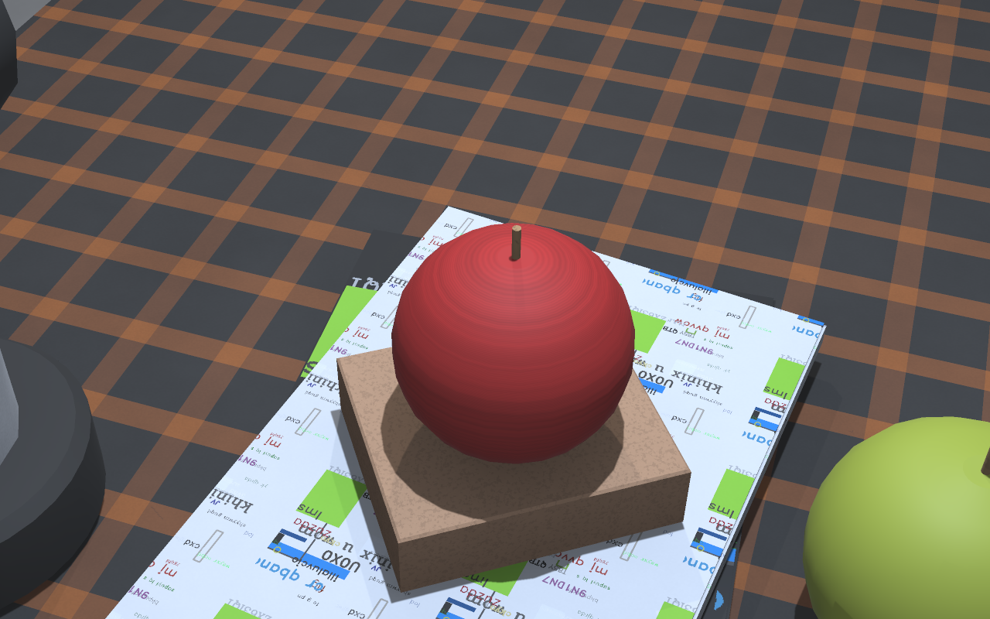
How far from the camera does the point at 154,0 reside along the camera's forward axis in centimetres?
69.8

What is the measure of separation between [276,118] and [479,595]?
0.29 m

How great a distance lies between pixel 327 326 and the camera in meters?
0.50

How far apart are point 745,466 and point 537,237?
0.11 meters

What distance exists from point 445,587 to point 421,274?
0.09m

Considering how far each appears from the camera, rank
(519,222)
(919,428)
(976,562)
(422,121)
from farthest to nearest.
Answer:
(422,121), (519,222), (919,428), (976,562)

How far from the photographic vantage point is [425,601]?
1.313 feet

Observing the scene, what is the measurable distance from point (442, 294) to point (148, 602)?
0.418 ft

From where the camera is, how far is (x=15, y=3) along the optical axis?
6.630ft

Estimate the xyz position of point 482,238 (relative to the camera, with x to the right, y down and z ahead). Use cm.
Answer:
(-0.4, -2.0, 38.6)

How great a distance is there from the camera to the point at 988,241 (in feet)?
1.84

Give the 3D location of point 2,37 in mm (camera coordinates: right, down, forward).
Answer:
(-126, -70, 350)

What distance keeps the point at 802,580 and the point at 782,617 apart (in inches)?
0.65

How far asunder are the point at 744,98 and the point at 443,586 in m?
0.32

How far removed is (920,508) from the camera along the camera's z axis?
36.2cm

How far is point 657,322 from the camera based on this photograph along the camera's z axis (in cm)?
49.2

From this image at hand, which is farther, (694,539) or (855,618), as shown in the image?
(694,539)

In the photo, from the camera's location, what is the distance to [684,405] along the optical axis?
461 mm

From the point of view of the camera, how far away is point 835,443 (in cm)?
47.7

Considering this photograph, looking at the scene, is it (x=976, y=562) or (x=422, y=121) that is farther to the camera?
(x=422, y=121)

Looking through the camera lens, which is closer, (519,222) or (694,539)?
(694,539)

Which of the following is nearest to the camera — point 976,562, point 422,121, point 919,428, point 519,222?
point 976,562

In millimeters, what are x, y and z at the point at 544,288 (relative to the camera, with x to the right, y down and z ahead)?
(14, -6, 370)
